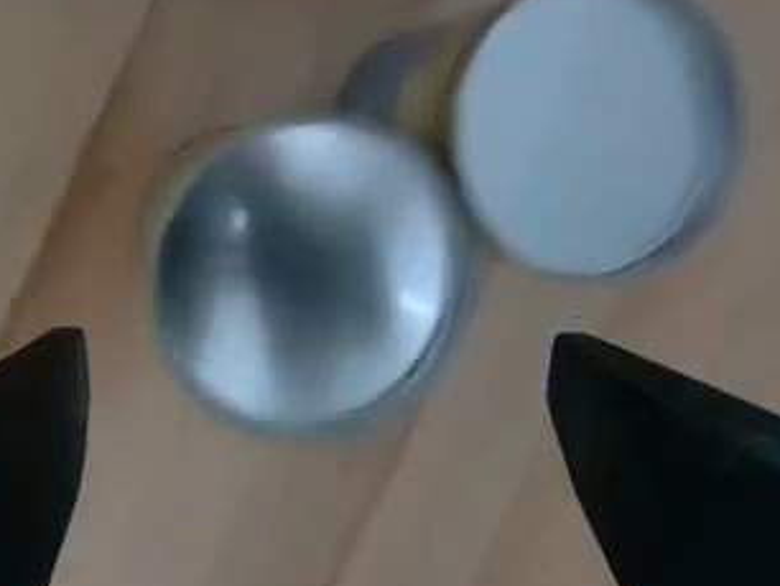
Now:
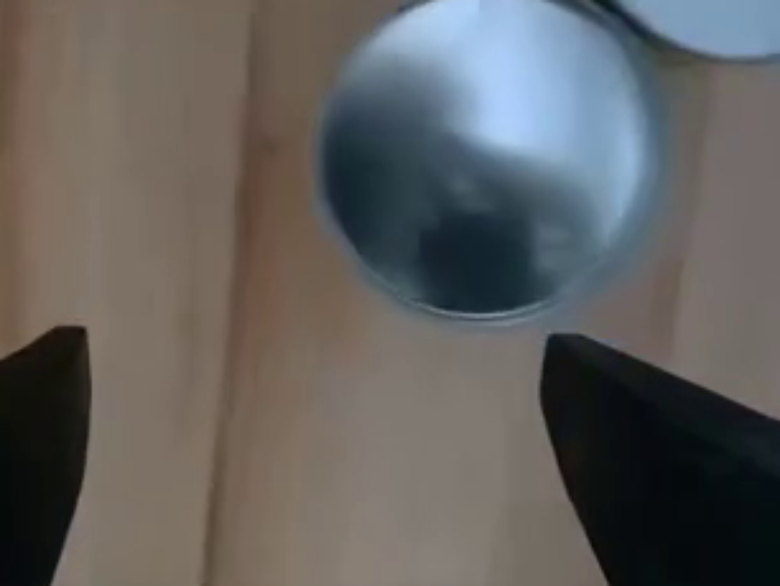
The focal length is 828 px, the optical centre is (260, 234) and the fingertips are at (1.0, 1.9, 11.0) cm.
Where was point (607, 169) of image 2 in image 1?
[409, 322]
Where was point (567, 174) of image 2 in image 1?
[374, 314]
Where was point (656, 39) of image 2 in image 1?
[481, 225]
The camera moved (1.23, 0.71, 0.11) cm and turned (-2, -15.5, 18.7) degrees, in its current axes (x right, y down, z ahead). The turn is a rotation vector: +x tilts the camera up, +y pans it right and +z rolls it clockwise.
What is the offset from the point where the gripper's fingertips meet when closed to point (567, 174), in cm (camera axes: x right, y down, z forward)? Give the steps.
Match in image 1: (374, 314)
Lens distortion: small
Without the rotation = (374, 314) rotated by (2, 15.5, -18.7) degrees = (630, 208)
Shift in x = 630 - 567 = 63 px
Pixels from centre = 630 - 260 = 370 px
Depth = (focal length * move right - pixels from centre * move ahead) / shift = (828 * 1.23 - 370 * 0.11) / 63 = (1018.44 - 40.7) / 63 = 977.74 / 63 = 15.5 cm
Right of the camera = (x - centre x) * depth / focal length = (567 - 260) * 15.5 / 828 = 5.7 cm
Down from the camera = (y - centre y) * depth / focal length = (174 - 234) * 15.5 / 828 = -1.1 cm
Offset = (right, down, depth) - fingertips = (5.7, -1.1, 15.5) - (1.0, 1.9, 11.0) = (4.7, -3.0, 4.5) cm
Would the fingertips close on that exact spot? no
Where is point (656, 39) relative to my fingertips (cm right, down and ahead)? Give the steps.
Match in image 1: (481, 225)
Lens distortion: small
Without the rotation = (481, 225) rotated by (2, 15.5, -18.7) degrees = (721, 75)
Shift in x = 721 - 656 = 65 px
Pixels from centre = 721 - 260 = 461 px
Depth = (focal length * move right - pixels from centre * move ahead) / shift = (828 * 1.23 - 461 * 0.11) / 65 = (1018.44 - 50.71) / 65 = 967.73 / 65 = 14.9 cm
Right of the camera = (x - centre x) * depth / focal length = (656 - 260) * 14.9 / 828 = 7.1 cm
Down from the camera = (y - centre y) * depth / focal length = (39 - 234) * 14.9 / 828 = -3.5 cm
Offset = (right, down, depth) - fingertips = (7.1, -3.5, 14.9) - (1.0, 1.9, 11.0) = (6.1, -5.4, 3.9) cm
Would the fingertips close on that exact spot? no
